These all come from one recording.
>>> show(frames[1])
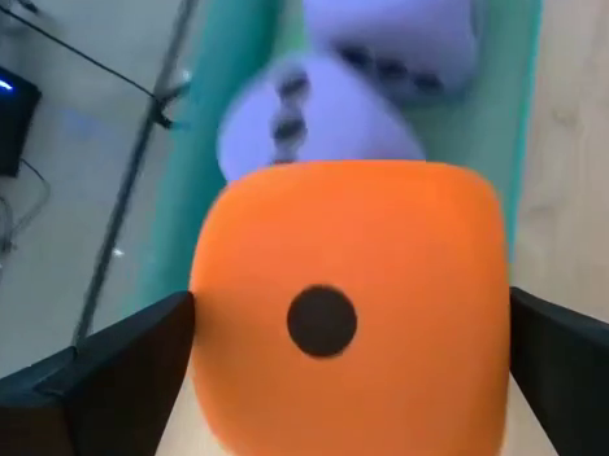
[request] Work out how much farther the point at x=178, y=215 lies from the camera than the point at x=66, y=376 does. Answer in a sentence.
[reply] The point at x=178, y=215 is farther from the camera than the point at x=66, y=376 by 6.3 in.
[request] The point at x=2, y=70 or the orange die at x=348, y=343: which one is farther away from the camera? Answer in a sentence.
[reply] Between the orange die at x=348, y=343 and the point at x=2, y=70, the one that lies farther from the camera is the point at x=2, y=70.
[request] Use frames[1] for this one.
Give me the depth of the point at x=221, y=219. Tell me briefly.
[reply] The point at x=221, y=219 is at a depth of 4.1 in.
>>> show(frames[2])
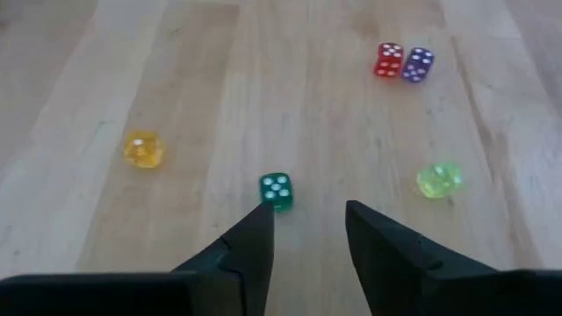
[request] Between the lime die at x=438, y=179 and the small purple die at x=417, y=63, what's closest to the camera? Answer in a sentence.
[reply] Of the two, the lime die at x=438, y=179 and the small purple die at x=417, y=63, the one nearest the camera is the lime die.
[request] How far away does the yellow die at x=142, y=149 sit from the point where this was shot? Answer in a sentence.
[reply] In this image, the depth of the yellow die at x=142, y=149 is roughly 5.1 in.
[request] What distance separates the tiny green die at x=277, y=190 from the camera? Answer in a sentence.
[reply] The tiny green die at x=277, y=190 has a depth from the camera of 4.7 in.
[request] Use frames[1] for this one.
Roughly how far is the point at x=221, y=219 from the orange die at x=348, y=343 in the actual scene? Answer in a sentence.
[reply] The estimated distance from the orange die at x=348, y=343 to the point at x=221, y=219 is 1.7 in.
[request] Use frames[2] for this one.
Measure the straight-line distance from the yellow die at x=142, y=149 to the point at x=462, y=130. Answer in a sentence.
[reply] Taking depth into account, the yellow die at x=142, y=149 and the point at x=462, y=130 are 6.3 in apart.
